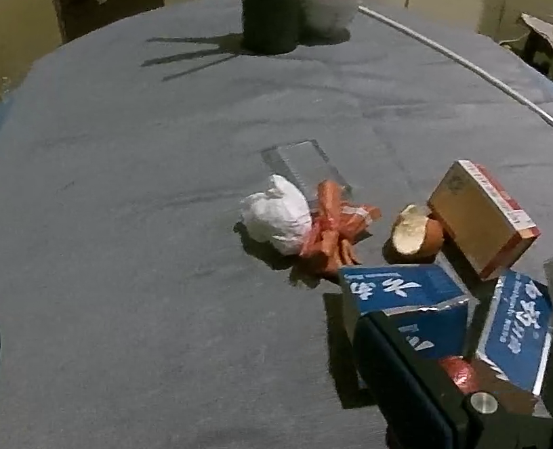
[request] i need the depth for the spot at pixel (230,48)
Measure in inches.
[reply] About 19.9 in from the camera.
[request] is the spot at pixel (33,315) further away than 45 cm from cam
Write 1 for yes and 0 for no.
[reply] 0
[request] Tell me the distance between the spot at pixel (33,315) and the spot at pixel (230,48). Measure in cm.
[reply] It comes to 41.2 cm.
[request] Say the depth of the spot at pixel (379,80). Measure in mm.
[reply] About 485 mm from the camera.
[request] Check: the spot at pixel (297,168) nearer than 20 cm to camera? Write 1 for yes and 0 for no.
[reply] 0
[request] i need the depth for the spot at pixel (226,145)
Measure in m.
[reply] Depth: 0.373 m.
